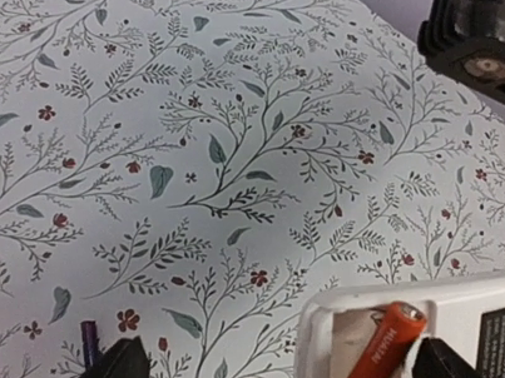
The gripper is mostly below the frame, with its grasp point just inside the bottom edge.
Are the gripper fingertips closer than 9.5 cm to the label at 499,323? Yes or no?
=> Yes
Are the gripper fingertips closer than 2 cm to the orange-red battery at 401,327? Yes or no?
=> No
